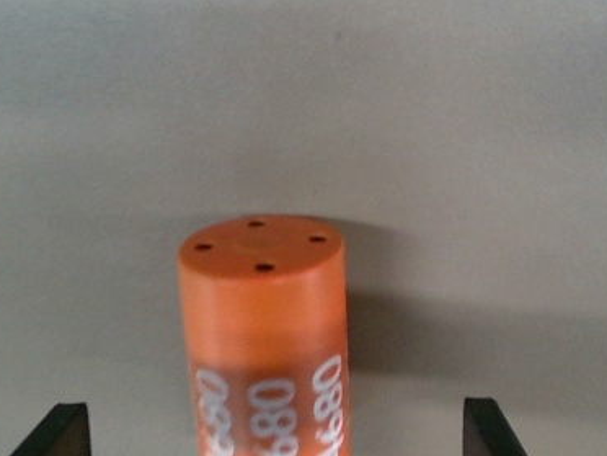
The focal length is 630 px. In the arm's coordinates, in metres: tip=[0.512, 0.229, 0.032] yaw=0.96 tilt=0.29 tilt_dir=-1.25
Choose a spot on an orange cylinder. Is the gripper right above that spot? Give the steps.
Orange cylinder: at (268, 389)
Where the gripper would land: (280, 415)
Error right in the image ≈ -0.001 m
Error up in the image ≈ 0.010 m
Image right, in the arm's axes = (cos(yaw), sin(yaw)) = (cos(0.96), sin(0.96)) = (0.574, 0.819)
Image up, in the arm's axes = (-sin(yaw), cos(yaw)) = (-0.819, 0.574)
Move = error right * image right + error up * image up = -0.001 * (0.574, 0.819) + 0.010 * (-0.819, 0.574) = (-0.009, 0.005) m
Goal = tip + move = (0.512, 0.229) + (-0.009, 0.005) = (0.503, 0.234) m
Length of the move = sqrt((-0.009)^2 + 0.005^2) = 0.010 m
Lined up (within 0.02 m)? 0.010 < 0.02, so yes
